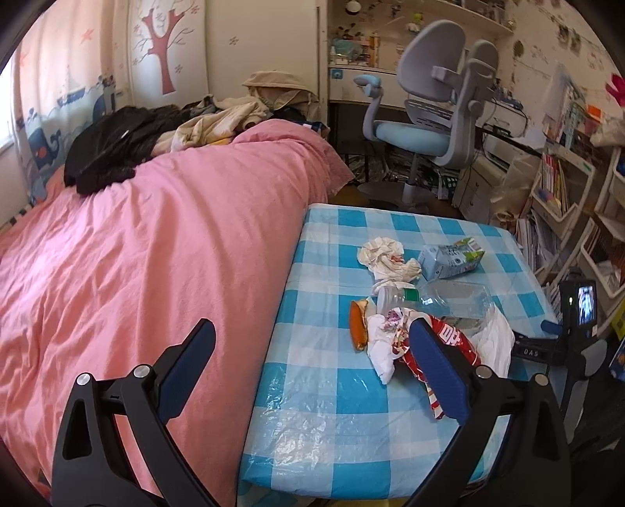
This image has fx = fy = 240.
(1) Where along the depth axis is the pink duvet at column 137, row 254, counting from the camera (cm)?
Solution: Close to 32.4 cm.
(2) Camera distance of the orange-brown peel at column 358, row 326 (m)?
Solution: The orange-brown peel at column 358, row 326 sits about 0.278 m away.
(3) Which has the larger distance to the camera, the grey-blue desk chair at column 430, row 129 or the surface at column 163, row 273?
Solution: Probably the grey-blue desk chair at column 430, row 129.
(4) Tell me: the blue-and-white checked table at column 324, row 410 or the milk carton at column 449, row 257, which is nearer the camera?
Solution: The blue-and-white checked table is closer to the camera.
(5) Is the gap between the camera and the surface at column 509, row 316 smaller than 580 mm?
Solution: Yes.
